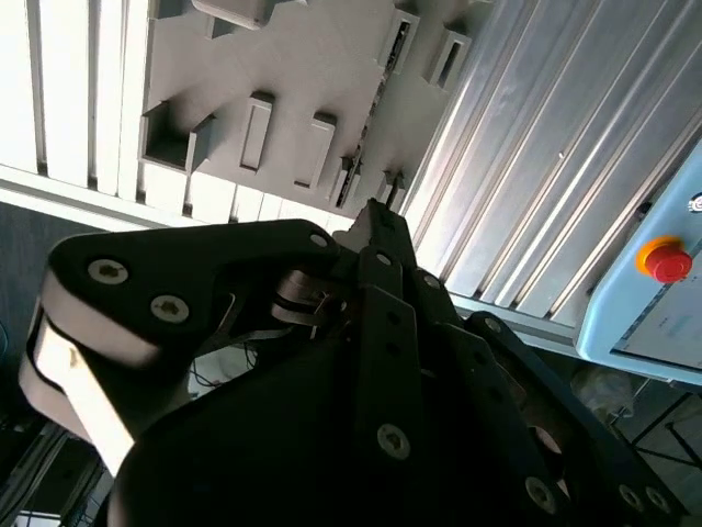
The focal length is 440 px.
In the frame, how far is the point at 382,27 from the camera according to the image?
29.0 centimetres

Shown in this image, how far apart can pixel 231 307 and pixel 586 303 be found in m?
0.41

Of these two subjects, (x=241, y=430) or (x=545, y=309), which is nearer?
(x=241, y=430)

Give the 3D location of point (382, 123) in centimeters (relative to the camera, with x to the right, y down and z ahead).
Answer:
(2.4, -10.2, 32.5)

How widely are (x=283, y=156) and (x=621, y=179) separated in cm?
27.4

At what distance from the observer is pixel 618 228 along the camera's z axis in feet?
1.23

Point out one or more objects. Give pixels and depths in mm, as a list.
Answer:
- thin dark strip (372, 115): 316 mm
- red button (666, 262): 331 mm

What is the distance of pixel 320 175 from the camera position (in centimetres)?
34.5

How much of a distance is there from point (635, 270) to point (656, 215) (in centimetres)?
5.0

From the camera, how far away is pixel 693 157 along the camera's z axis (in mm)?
310

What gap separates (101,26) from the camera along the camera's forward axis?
0.30 metres

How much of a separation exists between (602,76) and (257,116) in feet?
0.82

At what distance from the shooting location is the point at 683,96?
1.035 feet

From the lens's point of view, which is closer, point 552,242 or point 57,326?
point 57,326

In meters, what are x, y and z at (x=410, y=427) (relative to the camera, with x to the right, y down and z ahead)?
(0.010, 0.027, 0.071)

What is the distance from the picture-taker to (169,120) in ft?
1.07

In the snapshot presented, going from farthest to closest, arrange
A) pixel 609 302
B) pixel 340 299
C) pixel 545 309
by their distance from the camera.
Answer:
pixel 545 309
pixel 609 302
pixel 340 299

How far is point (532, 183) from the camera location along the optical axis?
355 mm
